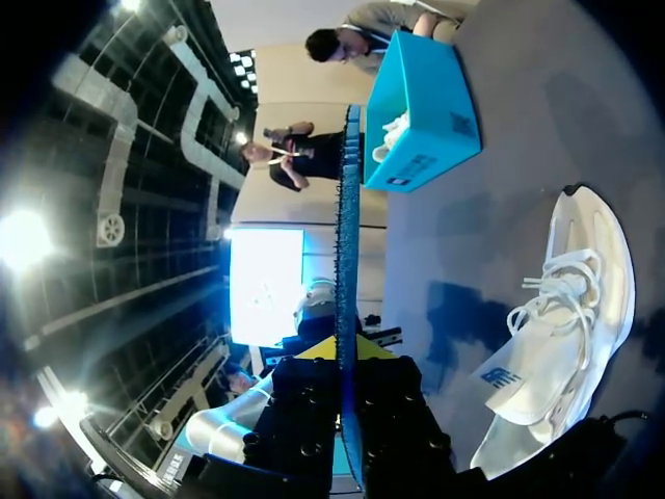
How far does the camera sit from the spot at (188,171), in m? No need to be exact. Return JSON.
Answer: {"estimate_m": 3.49}
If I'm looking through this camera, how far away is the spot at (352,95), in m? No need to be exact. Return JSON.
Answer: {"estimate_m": 1.97}
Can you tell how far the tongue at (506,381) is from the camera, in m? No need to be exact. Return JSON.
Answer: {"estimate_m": 0.09}
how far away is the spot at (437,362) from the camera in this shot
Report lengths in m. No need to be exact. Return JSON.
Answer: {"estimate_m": 0.42}
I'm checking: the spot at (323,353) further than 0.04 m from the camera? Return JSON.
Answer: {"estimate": true}
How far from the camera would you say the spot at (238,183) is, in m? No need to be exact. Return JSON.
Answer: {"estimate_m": 5.42}
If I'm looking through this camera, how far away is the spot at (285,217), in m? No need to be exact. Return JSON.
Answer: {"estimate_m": 1.85}
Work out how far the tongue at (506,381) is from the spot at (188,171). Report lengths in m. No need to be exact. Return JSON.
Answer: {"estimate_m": 5.21}
